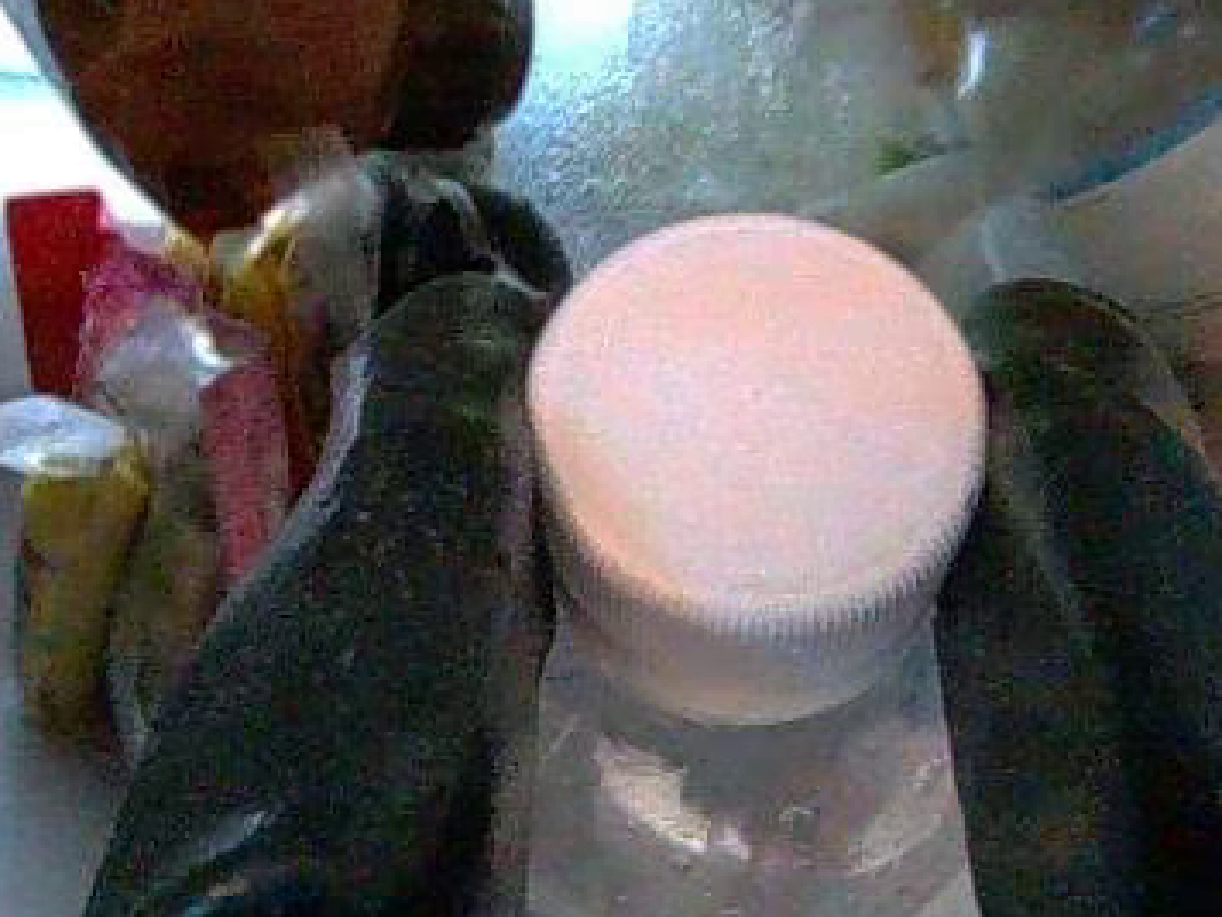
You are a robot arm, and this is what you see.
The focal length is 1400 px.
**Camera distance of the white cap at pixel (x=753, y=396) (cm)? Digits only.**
8.5

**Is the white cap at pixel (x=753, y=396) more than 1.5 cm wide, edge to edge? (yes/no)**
Yes

